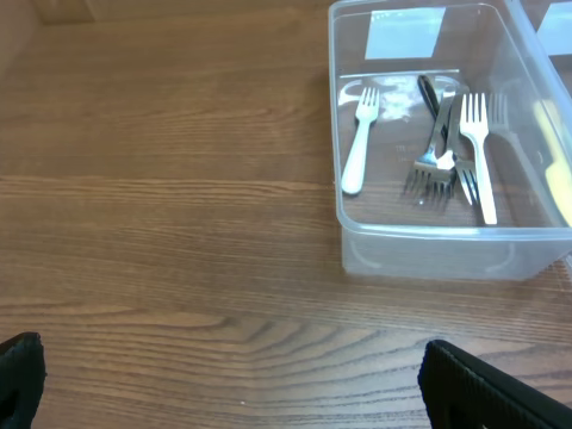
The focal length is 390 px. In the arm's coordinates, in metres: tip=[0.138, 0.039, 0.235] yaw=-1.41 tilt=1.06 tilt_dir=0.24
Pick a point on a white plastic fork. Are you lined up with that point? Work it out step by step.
White plastic fork: pixel (367, 112)
Spot straight below the gripper: below the picture
Offset right in the picture ≈ 0.128 m
Offset up in the picture ≈ 0.338 m
Picture right, in the arm's axes = (cos(yaw), sin(yaw)) = (cos(-1.41), sin(-1.41)) = (0.160, -0.987)
Picture up, in the arm's axes = (-sin(yaw), cos(yaw)) = (0.987, 0.160)
Move = offset right * picture right + offset up * picture up = 0.128 * (0.160, -0.987) + 0.338 * (0.987, 0.160) = (0.354, -0.072) m
Target = tip + move = (0.138, 0.039) + (0.354, -0.072) = (0.492, -0.033) m
Length of the move = sqrt(0.354^2 + (-0.072)^2) = 0.361 m
Lined up (within 0.02 m)? 0.361 >= 0.02, so no
